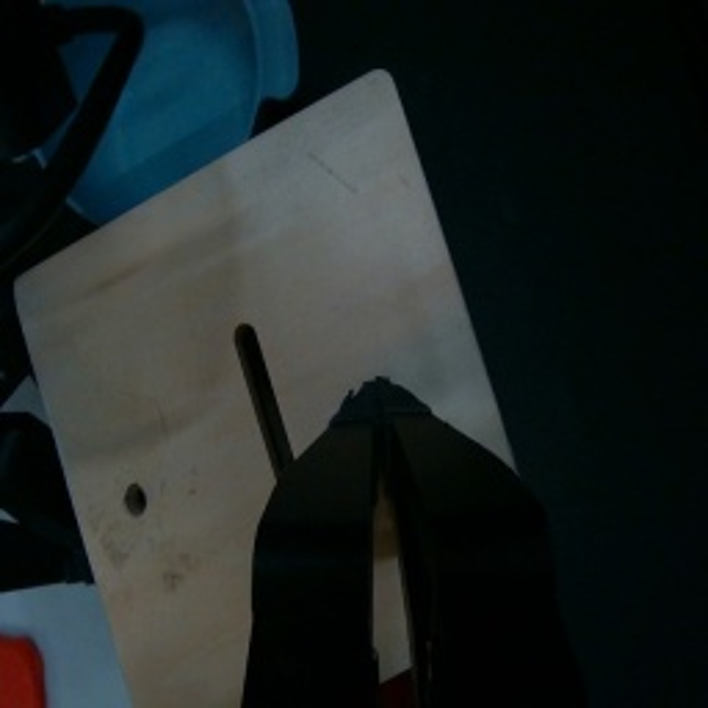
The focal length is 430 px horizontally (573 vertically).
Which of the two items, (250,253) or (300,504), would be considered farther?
(250,253)

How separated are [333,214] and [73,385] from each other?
9.7 cm

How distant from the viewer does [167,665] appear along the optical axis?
14.1cm

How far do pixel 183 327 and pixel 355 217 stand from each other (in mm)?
63

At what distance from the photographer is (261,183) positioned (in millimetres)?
145

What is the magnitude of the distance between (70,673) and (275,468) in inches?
7.70

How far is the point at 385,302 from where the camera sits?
0.471 ft

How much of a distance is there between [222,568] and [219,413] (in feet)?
0.125

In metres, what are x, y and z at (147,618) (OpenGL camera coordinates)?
(-0.067, -0.065, -0.141)

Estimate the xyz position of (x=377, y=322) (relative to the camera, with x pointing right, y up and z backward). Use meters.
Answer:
(0.009, 0.008, -0.143)

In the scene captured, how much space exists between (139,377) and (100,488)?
0.099 feet

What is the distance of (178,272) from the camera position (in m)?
0.144

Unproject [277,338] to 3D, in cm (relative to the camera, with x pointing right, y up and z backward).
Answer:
(-2.4, 0.4, -14.3)

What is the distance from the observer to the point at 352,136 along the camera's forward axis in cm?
14.5

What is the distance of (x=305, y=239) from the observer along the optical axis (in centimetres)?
14.4

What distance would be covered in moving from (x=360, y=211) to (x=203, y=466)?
0.269 feet

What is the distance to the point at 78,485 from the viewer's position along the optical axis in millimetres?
142

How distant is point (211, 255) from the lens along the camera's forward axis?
14.4 centimetres

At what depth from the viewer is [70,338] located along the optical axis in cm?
14.4

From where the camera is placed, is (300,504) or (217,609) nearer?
(300,504)
